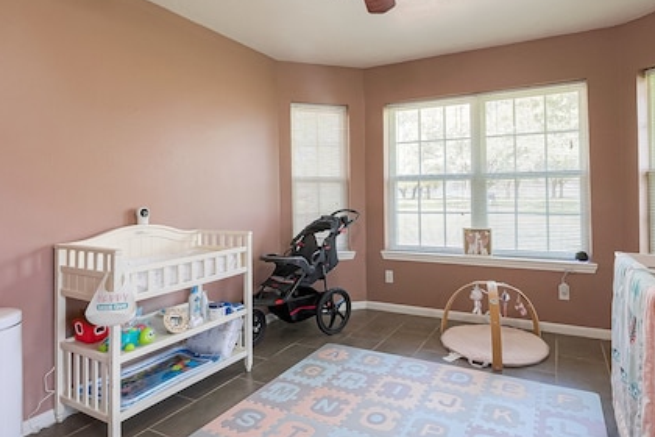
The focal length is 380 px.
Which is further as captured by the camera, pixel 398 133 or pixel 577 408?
pixel 398 133

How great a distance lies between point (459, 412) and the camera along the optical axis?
82.0 inches

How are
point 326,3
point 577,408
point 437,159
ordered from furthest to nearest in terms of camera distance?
point 437,159 > point 326,3 > point 577,408

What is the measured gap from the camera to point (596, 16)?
249 cm

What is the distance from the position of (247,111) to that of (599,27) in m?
3.01

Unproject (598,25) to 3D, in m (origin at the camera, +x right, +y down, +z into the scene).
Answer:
(2.16, -1.53, 2.64)

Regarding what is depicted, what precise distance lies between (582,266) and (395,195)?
69.5 inches

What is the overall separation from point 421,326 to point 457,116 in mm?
1996

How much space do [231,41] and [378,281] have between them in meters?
2.64

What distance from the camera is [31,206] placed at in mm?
2131

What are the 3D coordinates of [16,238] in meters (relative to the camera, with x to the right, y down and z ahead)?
(-1.55, 0.08, 2.09)

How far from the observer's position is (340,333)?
334 cm

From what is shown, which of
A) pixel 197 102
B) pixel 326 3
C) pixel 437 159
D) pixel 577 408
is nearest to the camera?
pixel 577 408

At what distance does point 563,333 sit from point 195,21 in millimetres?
3872

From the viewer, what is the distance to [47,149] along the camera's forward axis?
216cm

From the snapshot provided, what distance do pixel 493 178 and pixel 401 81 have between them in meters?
1.32

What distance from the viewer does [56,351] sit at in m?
2.27

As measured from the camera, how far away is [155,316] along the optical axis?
8.54 feet

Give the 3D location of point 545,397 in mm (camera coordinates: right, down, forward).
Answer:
(1285, 1032, 2167)

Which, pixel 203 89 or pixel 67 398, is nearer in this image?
pixel 67 398

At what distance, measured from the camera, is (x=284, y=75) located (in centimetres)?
366

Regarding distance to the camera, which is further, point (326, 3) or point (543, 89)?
point (543, 89)

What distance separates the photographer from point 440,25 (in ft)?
9.05
